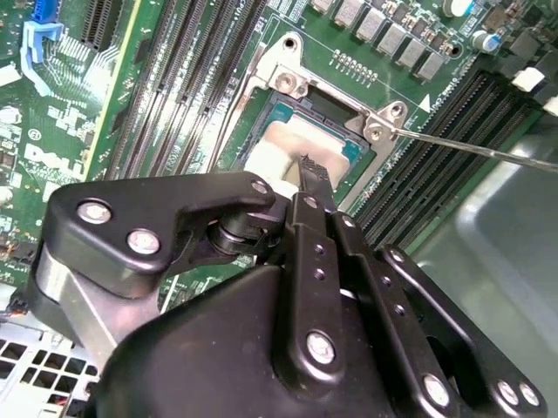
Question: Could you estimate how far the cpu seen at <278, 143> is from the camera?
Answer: approximately 153mm

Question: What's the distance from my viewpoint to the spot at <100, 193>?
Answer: approximately 76mm

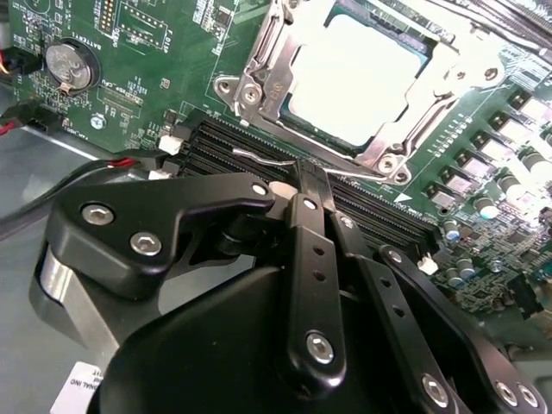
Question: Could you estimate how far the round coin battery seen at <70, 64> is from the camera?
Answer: approximately 150mm

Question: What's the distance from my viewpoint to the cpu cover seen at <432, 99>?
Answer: approximately 138mm

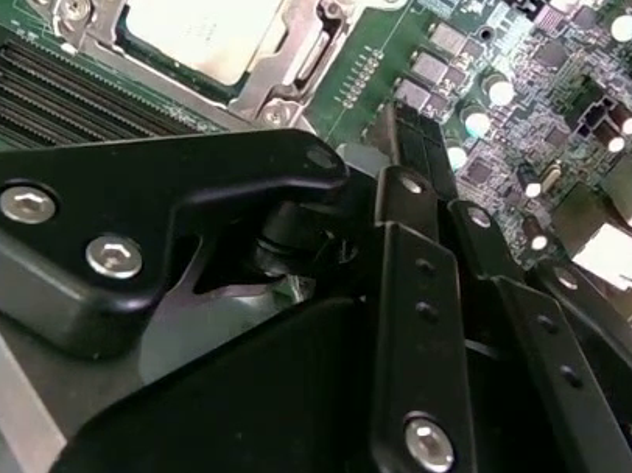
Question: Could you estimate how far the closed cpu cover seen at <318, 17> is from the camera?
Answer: approximately 180mm

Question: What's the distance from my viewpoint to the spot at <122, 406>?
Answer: approximately 64mm

